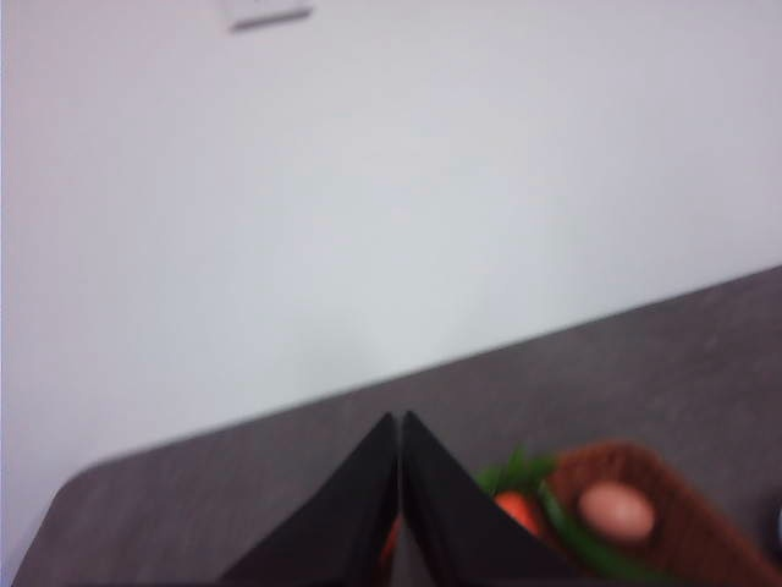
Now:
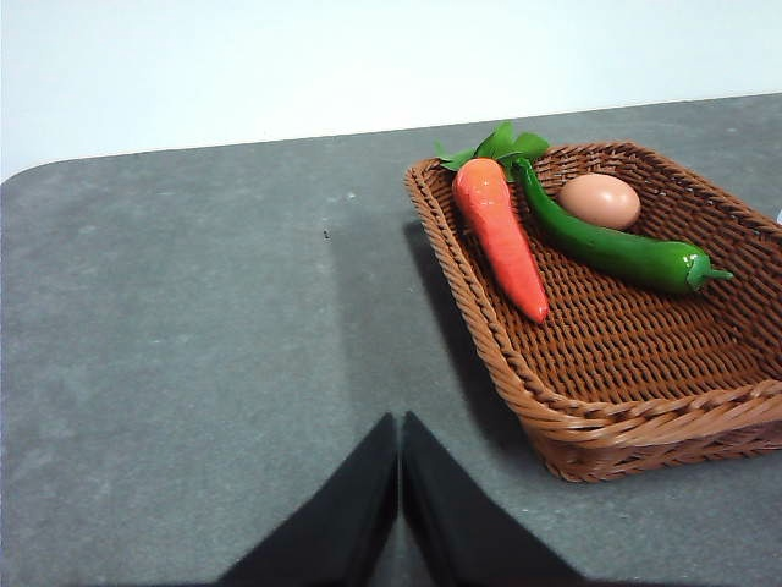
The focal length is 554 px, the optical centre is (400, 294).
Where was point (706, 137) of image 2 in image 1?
[689, 358]
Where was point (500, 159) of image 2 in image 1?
[518, 487]
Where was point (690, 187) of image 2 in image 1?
[695, 510]
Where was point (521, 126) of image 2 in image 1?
[519, 356]
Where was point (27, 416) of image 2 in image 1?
out of view
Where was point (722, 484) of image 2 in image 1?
out of view
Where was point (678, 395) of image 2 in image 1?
out of view
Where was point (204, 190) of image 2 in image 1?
[241, 497]
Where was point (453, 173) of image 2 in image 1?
hidden
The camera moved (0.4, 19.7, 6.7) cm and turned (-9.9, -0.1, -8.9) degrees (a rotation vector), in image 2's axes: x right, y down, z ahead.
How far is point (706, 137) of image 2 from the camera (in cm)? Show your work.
In image 1: (689, 358)
Lens distortion: small
Corrected for the turn = (689, 358) rotated by (9.9, 0.1, 8.9) degrees = (681, 306)
Disparity in y = 306 - 137 = 169 px
Pixels from centre = 306 - 294 = 12 px
Depth = (focal length * move down - pixels from centre * move ahead) / disparity = (554 * 19.7 - 12 * 6.7) / 169 = (10913.8 - 80.4) / 169 = 10833.4 / 169 = 64.1 cm
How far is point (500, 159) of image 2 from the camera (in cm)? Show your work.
In image 1: (518, 487)
Lens distortion: small
Corrected for the turn = (518, 487) rotated by (9.9, 0.1, 8.9) degrees = (491, 400)
Disparity in y = 400 - 159 = 241 px
Pixels from centre = 400 - 294 = 106 px
Depth = (focal length * move down - pixels from centre * move ahead) / disparity = (554 * 19.7 - 106 * 6.7) / 241 = (10913.8 - 710.2) / 241 = 10203.6 / 241 = 42.3 cm
